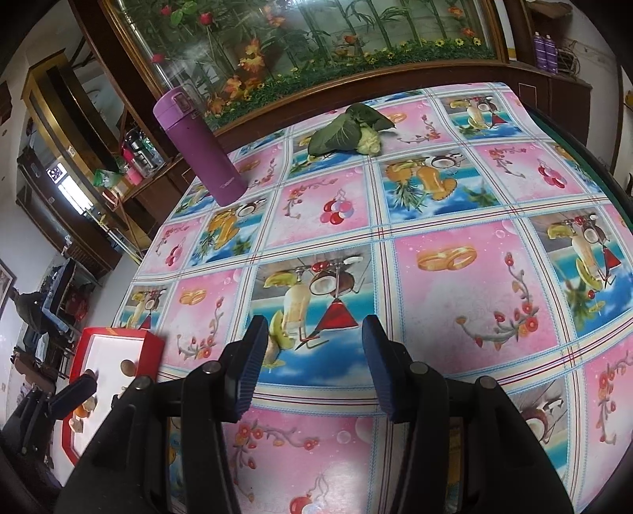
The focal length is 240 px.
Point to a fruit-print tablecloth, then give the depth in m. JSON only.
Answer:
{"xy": [435, 237], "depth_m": 0.200}

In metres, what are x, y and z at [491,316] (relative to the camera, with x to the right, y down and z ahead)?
(0.129, 0.041, 0.139)

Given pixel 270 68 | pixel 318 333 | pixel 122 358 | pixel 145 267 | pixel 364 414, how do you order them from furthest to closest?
1. pixel 270 68
2. pixel 145 267
3. pixel 122 358
4. pixel 318 333
5. pixel 364 414

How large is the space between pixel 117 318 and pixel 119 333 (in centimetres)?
8.8

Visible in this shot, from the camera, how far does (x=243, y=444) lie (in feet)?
0.482

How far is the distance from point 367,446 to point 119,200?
2.026 meters

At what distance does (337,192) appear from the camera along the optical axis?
298 mm

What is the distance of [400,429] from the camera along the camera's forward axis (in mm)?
121

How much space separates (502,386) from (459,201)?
18.0 centimetres

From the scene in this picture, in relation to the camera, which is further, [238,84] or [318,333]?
[238,84]

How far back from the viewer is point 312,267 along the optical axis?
0.771 feet

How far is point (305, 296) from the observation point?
0.217 meters

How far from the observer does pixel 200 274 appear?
11.98 inches

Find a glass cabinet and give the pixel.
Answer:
[316, 35]

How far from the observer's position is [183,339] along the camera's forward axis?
243 millimetres

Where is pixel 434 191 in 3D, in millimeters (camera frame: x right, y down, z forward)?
(132, -76, 235)

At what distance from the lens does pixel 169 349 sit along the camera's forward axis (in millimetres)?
242

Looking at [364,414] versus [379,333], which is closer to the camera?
[379,333]

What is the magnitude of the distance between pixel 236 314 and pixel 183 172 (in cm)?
138.8
